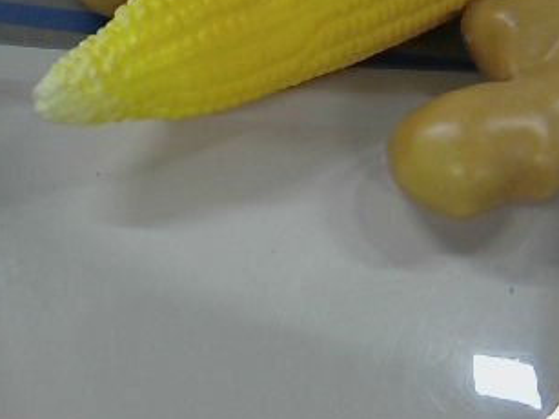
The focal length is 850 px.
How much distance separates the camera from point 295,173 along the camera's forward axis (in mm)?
248

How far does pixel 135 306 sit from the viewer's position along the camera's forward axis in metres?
0.222

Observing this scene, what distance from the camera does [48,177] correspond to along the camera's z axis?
0.241 metres

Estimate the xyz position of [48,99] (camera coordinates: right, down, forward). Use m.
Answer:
(-0.061, -0.029, 0.220)

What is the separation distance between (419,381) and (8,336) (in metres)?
0.106

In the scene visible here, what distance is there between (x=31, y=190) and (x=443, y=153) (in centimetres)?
11.4

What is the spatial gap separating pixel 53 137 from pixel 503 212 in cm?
13.2

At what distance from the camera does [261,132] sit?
0.255 metres

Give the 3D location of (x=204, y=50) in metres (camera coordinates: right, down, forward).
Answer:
(-0.020, -0.042, 0.223)

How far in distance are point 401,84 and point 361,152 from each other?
0.100 ft

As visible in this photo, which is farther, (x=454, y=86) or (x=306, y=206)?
(x=454, y=86)

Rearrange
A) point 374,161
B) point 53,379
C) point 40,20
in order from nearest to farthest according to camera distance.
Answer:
point 53,379, point 374,161, point 40,20

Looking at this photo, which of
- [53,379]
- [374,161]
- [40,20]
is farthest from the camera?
[40,20]

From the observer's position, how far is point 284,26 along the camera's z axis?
0.231 meters

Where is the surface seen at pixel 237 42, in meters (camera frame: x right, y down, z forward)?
(-0.011, -0.045, 0.226)

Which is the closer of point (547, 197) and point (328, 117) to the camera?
point (547, 197)

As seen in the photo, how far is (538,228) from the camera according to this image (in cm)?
24.2

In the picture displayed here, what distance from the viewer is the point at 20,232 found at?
0.231 meters

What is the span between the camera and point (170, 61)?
22.1cm

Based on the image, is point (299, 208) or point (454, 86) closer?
point (299, 208)

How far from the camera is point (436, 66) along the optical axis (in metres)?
0.276

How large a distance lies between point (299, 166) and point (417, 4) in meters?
0.058

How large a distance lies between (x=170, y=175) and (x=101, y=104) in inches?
1.37
